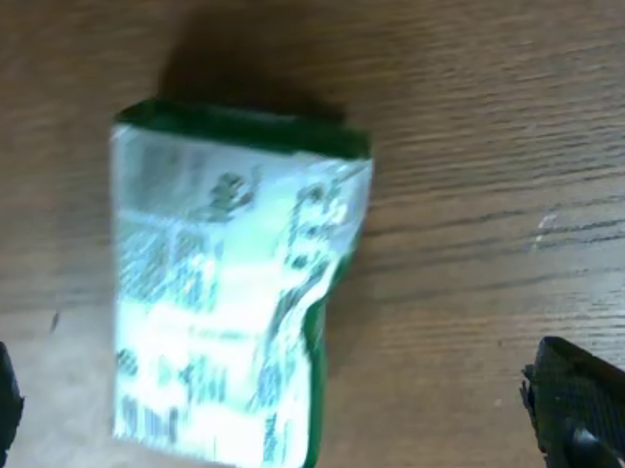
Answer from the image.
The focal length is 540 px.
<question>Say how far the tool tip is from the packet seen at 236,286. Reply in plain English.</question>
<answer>The packet seen at 236,286 sits 2.5 cm from the gripper's fingertips.</answer>
